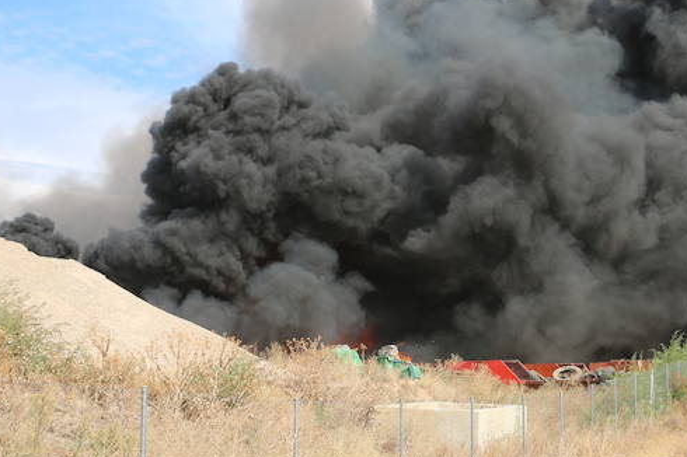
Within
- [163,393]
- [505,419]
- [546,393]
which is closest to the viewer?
[163,393]

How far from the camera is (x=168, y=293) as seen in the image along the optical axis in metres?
47.1

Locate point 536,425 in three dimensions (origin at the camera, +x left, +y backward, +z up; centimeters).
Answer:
(-350, -1777, -358)

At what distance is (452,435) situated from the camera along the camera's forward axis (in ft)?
50.3

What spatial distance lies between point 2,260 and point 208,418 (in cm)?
1505

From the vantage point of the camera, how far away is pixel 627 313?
47024 millimetres

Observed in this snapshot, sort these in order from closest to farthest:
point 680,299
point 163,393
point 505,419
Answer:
point 163,393 < point 505,419 < point 680,299

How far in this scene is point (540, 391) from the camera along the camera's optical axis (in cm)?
2508

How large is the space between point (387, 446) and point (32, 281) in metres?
13.5

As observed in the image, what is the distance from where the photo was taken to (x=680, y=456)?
16396 millimetres

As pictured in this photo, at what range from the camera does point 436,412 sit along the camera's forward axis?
1602cm

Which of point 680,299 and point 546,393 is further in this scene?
point 680,299

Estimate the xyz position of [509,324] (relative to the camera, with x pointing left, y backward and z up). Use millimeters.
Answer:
(-7810, -46117, -4530)

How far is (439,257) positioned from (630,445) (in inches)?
1284

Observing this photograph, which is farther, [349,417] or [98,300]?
[98,300]

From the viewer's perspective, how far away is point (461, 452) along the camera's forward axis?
13.3 metres

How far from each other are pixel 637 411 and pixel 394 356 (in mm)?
10329

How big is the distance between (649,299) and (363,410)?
113 feet

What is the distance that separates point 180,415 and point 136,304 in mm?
15193

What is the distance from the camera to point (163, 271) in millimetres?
47491

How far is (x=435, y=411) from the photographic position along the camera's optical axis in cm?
1615

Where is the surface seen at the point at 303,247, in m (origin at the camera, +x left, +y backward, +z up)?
(1.92, -49.13, -0.94)

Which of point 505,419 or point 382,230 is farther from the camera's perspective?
point 382,230
